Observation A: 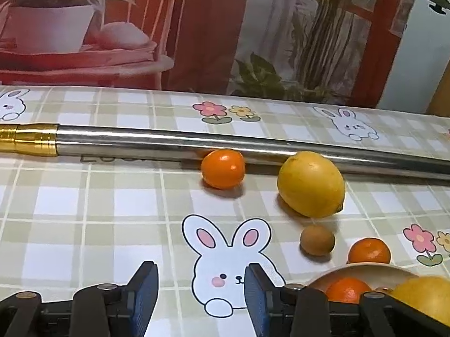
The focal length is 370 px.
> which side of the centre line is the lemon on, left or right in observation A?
Right
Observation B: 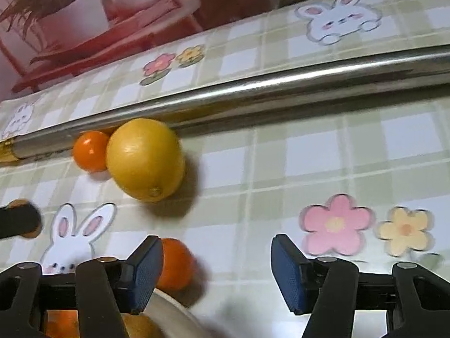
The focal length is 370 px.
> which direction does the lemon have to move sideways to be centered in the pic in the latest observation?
Right
